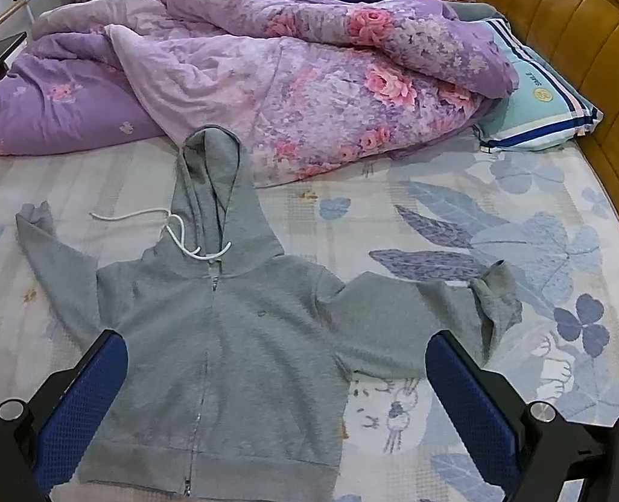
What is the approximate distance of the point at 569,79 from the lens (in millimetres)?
821

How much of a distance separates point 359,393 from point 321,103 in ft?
1.838

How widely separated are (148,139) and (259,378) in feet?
2.153

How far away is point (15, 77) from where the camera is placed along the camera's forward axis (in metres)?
0.884

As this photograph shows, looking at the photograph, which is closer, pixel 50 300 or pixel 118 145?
pixel 50 300

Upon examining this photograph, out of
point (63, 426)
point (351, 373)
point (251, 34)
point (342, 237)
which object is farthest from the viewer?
point (251, 34)

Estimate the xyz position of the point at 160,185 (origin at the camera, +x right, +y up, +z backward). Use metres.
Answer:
(-0.326, 0.142, -0.766)

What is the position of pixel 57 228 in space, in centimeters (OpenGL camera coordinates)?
(-56.5, 4.5, -69.7)

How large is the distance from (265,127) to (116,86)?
1.558 feet

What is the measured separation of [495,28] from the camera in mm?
1004

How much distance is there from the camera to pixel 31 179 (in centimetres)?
77.6

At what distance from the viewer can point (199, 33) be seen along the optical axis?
1.046 metres

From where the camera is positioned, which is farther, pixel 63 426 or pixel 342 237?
pixel 342 237

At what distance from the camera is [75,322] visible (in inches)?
22.65

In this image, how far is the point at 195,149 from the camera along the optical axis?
765 millimetres

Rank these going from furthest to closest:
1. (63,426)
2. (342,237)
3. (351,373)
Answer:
(342,237), (351,373), (63,426)

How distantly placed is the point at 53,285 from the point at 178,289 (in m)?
0.279

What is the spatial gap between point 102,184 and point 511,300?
2.964 feet

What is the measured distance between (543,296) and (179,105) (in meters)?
0.889

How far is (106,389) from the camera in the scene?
0.308 feet

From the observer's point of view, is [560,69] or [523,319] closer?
[523,319]

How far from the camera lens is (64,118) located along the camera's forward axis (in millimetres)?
801

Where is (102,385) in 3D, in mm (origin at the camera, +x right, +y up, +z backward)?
(-59, -40, -91)
